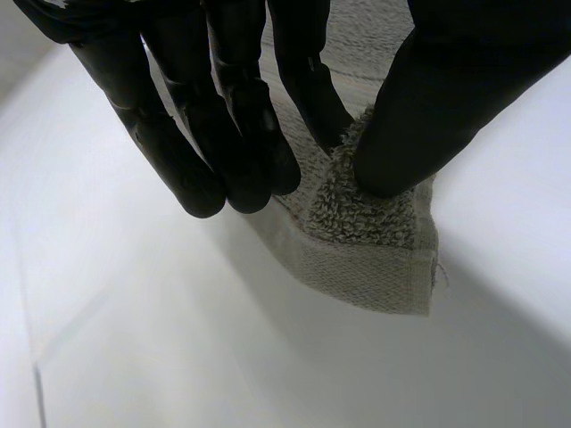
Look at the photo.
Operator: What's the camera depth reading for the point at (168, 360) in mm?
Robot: 241
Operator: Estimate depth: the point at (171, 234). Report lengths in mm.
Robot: 276
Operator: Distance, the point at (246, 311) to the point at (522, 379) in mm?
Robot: 148
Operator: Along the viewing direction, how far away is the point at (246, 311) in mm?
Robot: 224
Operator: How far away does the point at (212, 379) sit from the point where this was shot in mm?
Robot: 221
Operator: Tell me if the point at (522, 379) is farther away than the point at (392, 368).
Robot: No.
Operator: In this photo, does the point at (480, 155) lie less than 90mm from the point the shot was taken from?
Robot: No.
